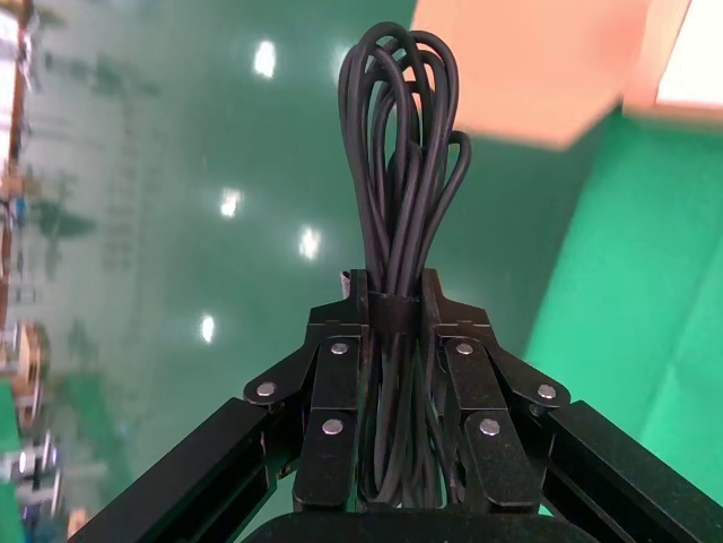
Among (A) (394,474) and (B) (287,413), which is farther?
(A) (394,474)

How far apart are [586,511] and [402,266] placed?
8.4 centimetres

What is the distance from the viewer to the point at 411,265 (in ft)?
0.51

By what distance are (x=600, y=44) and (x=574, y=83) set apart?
31mm

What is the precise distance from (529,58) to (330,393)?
39.7 centimetres

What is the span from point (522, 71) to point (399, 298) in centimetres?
34.1

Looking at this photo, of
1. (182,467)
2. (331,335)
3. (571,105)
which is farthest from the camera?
(571,105)

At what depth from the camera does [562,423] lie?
0.322 feet

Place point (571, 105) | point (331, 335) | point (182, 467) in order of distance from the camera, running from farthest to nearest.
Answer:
point (571, 105), point (331, 335), point (182, 467)

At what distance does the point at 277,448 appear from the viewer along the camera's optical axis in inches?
4.13

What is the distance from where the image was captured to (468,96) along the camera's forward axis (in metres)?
0.46

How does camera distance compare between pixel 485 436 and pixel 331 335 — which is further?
pixel 331 335

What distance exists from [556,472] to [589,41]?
1.240 feet

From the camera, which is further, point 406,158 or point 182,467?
point 406,158

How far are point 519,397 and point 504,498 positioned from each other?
3.3 cm

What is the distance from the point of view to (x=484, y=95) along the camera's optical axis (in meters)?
0.44

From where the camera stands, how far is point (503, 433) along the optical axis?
0.09m

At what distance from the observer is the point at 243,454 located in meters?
0.10

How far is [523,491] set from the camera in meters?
0.08

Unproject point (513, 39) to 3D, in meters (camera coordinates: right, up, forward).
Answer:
(0.131, 0.199, 0.420)

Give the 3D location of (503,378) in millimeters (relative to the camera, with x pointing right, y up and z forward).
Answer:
(33, -25, 113)

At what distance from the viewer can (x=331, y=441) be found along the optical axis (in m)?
0.09

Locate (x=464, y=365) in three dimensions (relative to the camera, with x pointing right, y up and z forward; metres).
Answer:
(0.024, -0.022, 0.114)
